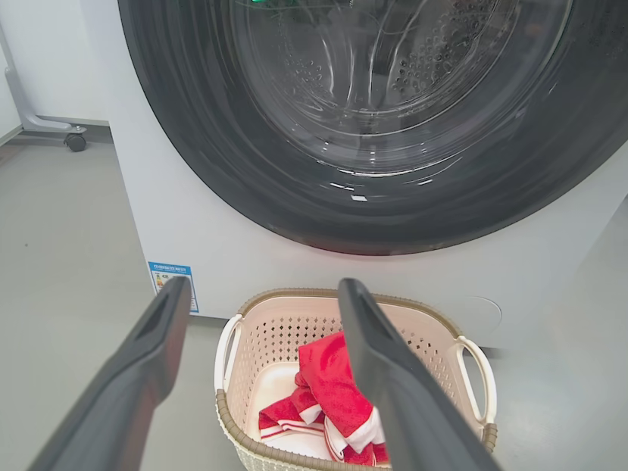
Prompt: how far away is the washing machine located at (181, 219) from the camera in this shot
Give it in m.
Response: 0.471 m

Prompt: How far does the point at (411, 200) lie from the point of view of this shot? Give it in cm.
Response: 40.3 cm

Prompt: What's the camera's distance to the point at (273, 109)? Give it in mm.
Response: 409 mm

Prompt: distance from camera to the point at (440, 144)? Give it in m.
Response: 0.421 m

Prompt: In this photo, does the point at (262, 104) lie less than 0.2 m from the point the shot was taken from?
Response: nope

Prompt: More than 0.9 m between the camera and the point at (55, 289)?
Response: nope

